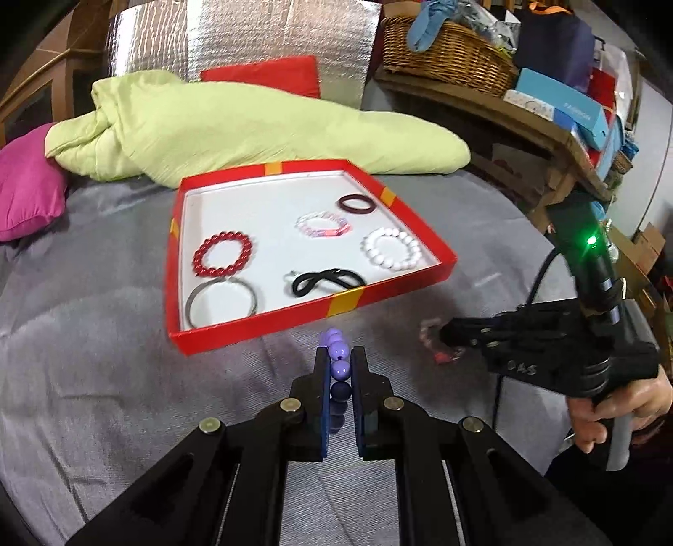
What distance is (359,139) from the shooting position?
40.1 centimetres

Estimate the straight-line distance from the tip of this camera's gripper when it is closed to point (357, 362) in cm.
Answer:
3.0

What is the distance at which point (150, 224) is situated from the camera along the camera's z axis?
27.1 centimetres

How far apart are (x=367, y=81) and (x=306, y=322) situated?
43.25 inches

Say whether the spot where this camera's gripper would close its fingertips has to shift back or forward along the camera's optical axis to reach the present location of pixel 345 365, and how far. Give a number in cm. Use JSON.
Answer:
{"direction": "back", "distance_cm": 2.4}

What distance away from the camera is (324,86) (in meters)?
0.754

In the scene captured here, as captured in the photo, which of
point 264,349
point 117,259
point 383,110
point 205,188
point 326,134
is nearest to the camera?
point 264,349

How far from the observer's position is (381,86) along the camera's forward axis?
0.840 metres

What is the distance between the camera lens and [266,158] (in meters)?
0.365

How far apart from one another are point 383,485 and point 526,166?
0.977m

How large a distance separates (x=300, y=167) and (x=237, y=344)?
0.300 metres

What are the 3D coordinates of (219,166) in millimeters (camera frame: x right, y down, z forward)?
(-180, -188, 337)

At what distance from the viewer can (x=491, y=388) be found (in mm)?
179

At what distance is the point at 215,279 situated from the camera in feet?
0.715

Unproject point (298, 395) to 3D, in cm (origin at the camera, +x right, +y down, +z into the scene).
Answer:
(-1.3, 3.7, 8.3)

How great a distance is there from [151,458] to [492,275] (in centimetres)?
38.5

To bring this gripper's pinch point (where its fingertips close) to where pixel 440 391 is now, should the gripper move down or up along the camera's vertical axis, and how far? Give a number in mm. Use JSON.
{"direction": "down", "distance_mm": 44}

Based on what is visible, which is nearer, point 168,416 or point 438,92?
point 168,416

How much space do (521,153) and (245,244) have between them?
94.3 cm

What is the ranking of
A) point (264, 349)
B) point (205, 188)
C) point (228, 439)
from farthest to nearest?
point (205, 188), point (264, 349), point (228, 439)

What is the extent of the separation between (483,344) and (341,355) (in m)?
0.113

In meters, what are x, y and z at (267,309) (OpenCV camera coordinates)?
(-0.056, 0.018, 0.206)

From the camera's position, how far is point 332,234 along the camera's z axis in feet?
0.905

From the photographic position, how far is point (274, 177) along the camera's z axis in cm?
36.2

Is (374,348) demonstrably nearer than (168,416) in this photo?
No

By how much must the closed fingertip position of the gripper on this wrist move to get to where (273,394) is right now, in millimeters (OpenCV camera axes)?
(-42, 37, 30)

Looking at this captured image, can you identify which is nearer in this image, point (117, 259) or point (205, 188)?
point (117, 259)
